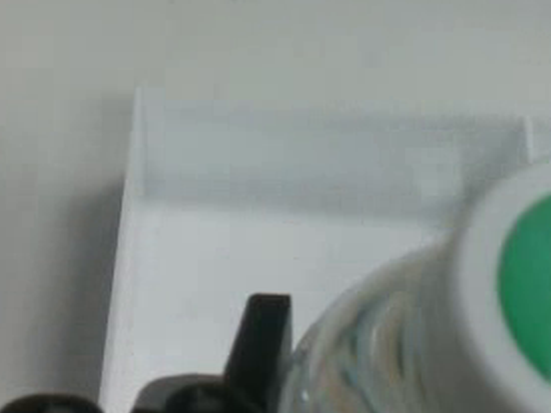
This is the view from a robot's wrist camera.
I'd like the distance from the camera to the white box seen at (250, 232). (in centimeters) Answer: about 63.2 centimeters
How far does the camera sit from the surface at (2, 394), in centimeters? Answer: about 58.6 centimeters
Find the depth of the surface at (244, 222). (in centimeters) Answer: about 63.4 centimeters
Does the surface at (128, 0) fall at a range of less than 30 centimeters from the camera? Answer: nope
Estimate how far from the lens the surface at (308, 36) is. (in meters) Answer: about 0.695 meters
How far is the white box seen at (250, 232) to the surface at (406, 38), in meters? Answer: about 0.156 meters
